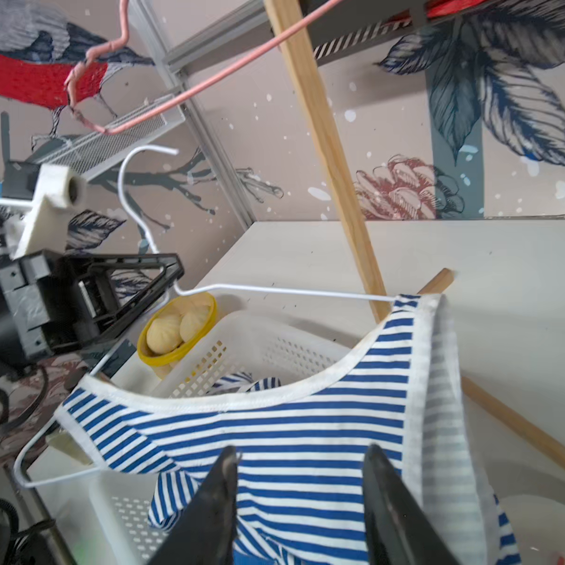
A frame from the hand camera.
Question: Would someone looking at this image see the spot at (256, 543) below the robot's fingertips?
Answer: yes

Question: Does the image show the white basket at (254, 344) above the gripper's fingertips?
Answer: yes

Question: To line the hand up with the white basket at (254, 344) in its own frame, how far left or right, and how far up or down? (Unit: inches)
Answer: left 2.5 in, then down 7.5 in

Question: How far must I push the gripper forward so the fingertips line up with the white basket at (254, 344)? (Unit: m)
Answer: 0.300 m

